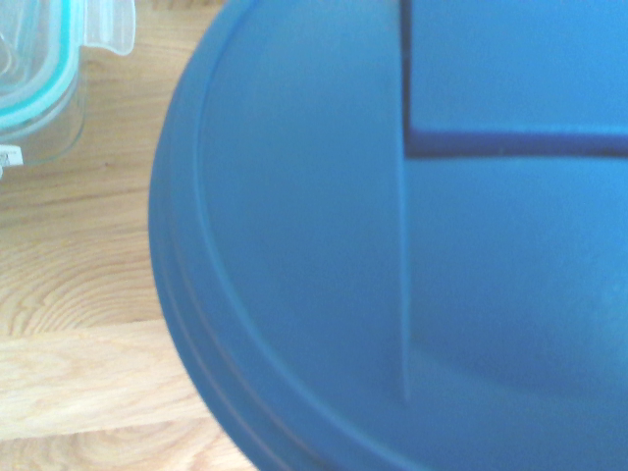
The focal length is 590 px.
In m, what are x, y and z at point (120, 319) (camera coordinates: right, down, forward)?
(-0.092, 0.042, 0.282)

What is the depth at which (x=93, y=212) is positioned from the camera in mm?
302

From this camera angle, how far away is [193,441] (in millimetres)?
262

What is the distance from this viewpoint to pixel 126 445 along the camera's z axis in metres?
0.26

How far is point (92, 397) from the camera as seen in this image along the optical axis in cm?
26.9

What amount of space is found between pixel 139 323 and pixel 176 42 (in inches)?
6.59

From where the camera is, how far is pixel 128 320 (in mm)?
282

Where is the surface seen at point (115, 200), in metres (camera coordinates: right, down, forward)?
(-0.102, -0.015, 0.304)

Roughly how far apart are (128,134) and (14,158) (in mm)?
56

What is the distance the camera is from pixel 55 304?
28.5cm

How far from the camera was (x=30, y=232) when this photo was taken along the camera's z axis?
29.9 cm

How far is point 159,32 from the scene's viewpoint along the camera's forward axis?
0.35m

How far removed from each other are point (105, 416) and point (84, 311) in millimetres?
50

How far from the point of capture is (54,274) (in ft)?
0.95

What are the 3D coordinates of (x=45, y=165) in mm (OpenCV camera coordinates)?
(-140, -34, 311)

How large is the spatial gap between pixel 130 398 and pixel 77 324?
4.5 centimetres

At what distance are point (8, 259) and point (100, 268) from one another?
0.150ft
